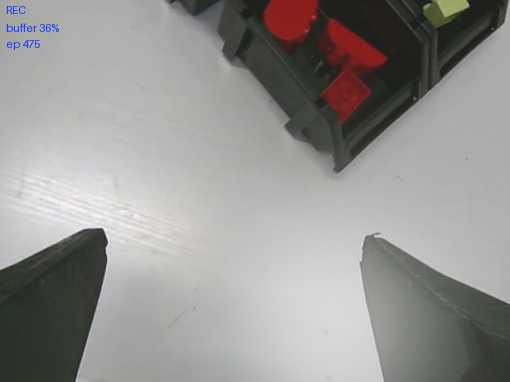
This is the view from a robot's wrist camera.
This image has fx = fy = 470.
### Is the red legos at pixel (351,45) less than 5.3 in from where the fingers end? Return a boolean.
false

